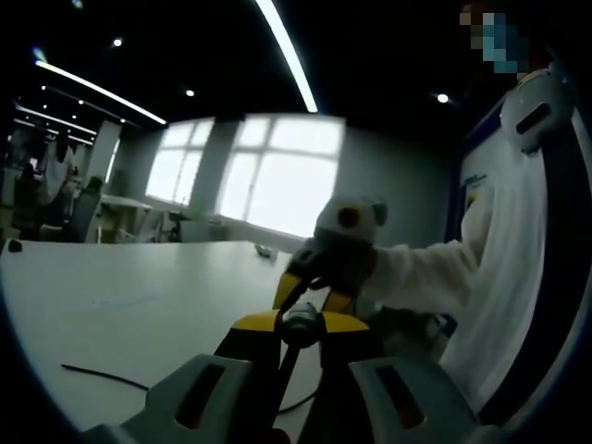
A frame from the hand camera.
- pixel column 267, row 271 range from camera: 1.231 m
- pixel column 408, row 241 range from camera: 2.149 m
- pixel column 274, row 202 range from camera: 2.662 m
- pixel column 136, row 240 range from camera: 1.467 m
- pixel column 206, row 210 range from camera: 2.873 m
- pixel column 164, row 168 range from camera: 3.222 m
